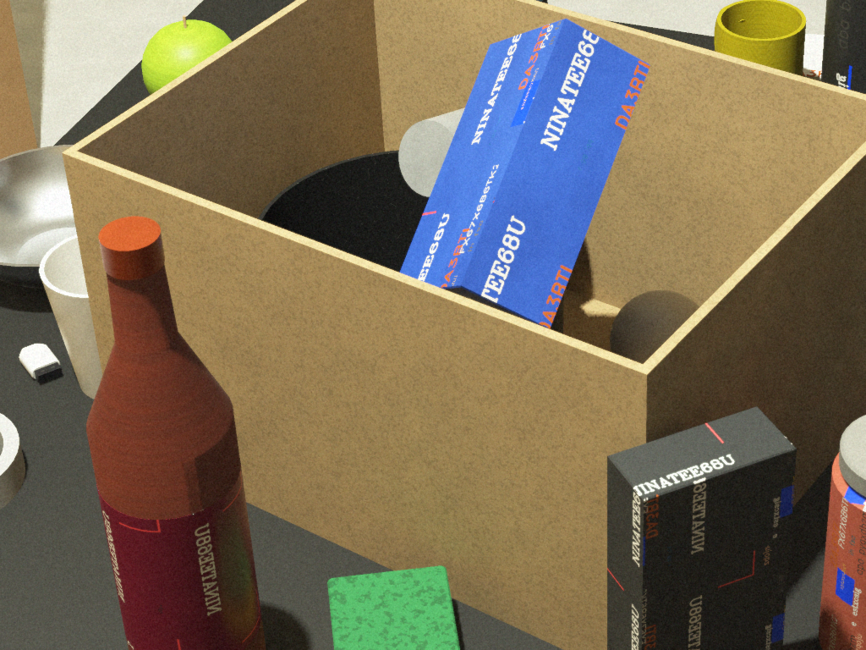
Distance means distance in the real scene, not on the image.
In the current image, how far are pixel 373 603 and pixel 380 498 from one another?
6.7 centimetres

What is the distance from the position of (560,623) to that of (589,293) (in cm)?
33.8

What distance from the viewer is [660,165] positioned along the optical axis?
1349mm

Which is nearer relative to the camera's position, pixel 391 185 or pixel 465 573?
pixel 465 573

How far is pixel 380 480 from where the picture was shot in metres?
1.204

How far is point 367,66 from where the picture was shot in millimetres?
1446

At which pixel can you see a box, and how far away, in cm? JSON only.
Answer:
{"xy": [527, 169], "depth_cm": 114.9}

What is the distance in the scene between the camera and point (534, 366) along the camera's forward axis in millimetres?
1074

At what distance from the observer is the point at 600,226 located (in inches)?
55.50

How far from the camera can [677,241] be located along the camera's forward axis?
137.5cm

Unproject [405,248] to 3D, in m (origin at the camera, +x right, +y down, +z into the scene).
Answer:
(-0.019, -0.053, 1.444)

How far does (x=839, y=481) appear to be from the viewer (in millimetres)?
1094

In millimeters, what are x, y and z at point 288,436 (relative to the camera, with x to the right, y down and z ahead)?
(-86, 66, 1236)

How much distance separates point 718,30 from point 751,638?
1.973ft

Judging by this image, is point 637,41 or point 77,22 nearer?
point 637,41

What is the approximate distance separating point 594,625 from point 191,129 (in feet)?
1.336

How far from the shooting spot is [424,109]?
1.453 meters

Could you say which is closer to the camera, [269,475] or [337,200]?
[269,475]
